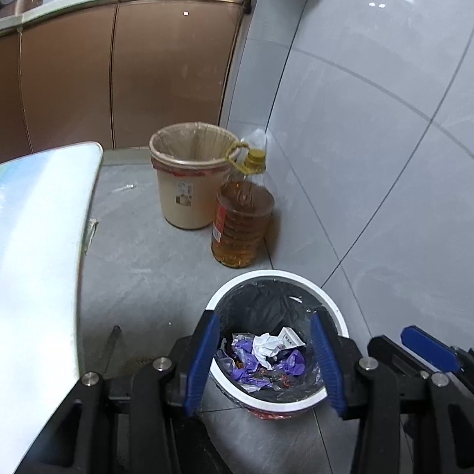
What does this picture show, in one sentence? It shows a gripper's view down into a lined waste bin, with a bottle of amber liquid and a beige bucket standing near a tiled wall.
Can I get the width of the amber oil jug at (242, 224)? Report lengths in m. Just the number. 0.140
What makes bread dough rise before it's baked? Gas produced by yeast
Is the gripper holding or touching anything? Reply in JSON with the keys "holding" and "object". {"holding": false, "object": null}
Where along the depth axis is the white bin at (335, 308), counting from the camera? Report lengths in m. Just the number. 0.433
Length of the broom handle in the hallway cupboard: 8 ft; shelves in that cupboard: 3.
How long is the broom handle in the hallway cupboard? The broom handle is 8 ft long.
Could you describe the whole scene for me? A gripper with blue-padded fingers is held above a round bin with a white rim and a dark liner, which has purple and white litter inside. Behind it, a large plastic bottle of amber liquid and a beige bucket stand on a grey floor beside a grey tiled wall. Brown panels run along the back, and a pale, glossy surface is on the left.
